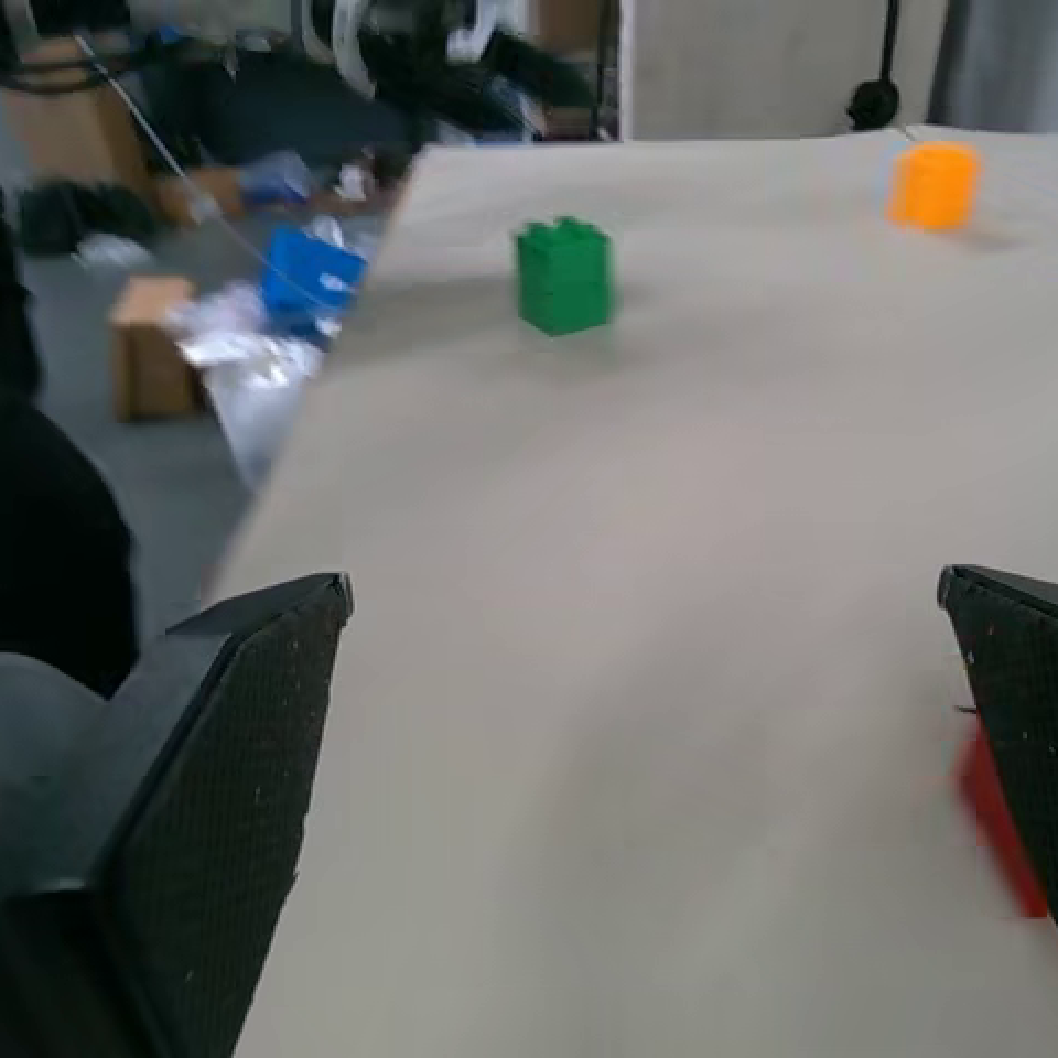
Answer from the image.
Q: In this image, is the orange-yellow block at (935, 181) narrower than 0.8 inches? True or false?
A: False.
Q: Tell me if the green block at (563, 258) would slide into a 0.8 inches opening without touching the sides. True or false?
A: False.
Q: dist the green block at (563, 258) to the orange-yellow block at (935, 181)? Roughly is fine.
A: Looks like 10 inches.
